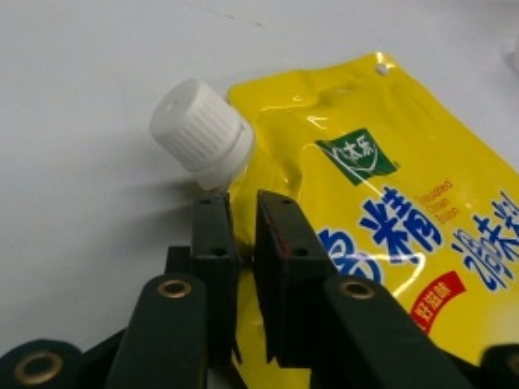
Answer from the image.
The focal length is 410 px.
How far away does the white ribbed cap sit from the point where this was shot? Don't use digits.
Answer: nine centimetres
